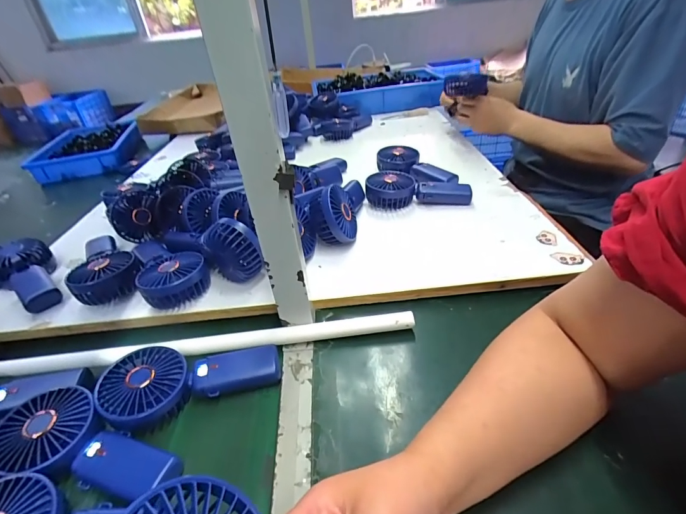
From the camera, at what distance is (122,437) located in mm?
347

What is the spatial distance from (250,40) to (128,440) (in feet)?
1.197

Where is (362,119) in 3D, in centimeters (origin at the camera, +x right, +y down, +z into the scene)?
(5.5, -38.1, 102.1)

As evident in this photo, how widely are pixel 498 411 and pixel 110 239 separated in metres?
0.618

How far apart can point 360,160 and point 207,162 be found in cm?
39.6

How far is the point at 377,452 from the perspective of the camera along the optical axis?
0.338 m

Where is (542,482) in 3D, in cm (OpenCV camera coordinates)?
(16.2, 18.3, 29.8)

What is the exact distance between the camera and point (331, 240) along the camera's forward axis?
538 mm

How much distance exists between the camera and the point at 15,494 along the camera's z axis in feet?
0.996

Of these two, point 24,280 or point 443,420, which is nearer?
point 443,420

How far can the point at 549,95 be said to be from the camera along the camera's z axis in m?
0.773

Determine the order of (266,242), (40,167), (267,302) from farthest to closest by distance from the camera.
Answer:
1. (40,167)
2. (267,302)
3. (266,242)

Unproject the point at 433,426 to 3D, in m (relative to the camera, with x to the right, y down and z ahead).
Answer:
(0.069, 0.128, 0.278)

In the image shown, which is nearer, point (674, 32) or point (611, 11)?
point (674, 32)

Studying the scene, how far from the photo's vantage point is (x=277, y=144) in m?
0.316

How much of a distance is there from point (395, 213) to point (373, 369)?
0.995 feet

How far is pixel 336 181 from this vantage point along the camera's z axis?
2.377 ft

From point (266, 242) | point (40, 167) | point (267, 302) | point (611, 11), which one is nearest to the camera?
point (266, 242)

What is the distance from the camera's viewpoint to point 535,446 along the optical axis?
0.285 m

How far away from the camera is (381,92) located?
1066 mm

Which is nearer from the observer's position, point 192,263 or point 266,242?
point 266,242

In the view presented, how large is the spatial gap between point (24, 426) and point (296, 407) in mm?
252

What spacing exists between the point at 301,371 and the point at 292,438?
0.252 feet
